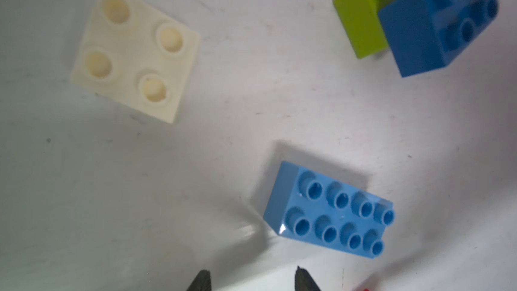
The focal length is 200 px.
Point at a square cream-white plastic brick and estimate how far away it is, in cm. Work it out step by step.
Position in the image: (136, 54)
Opposite edges: (118, 102), (155, 8)
Span in pixels = √((155 − 118)² + (102 − 8)²) = 101 px
True span ≈ 3.1 cm
Depth = focal length × true span / span in pixels = 200 × 3.1 / 101 = 6.1 cm
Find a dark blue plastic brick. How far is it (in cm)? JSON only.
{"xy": [438, 31], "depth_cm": 8.0}
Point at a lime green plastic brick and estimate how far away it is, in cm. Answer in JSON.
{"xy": [359, 22], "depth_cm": 9.9}
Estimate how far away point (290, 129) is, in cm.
10.5
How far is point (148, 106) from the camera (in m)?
0.070
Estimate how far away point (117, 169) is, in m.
0.086
